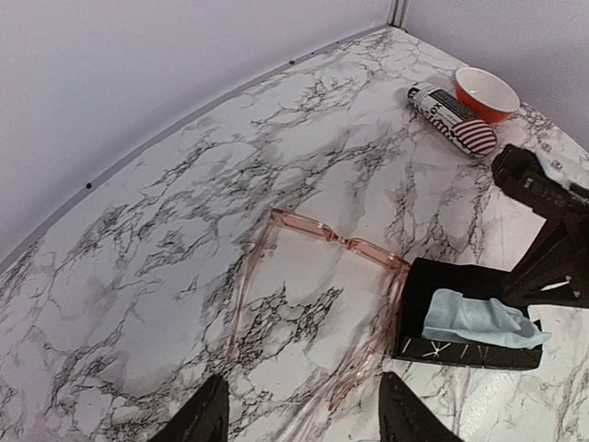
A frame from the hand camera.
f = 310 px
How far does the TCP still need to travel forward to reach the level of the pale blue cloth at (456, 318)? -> approximately 0.145 metres
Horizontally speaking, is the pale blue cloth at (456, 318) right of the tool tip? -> yes
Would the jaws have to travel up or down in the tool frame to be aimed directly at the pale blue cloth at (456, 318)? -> down
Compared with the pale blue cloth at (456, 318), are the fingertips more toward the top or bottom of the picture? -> bottom
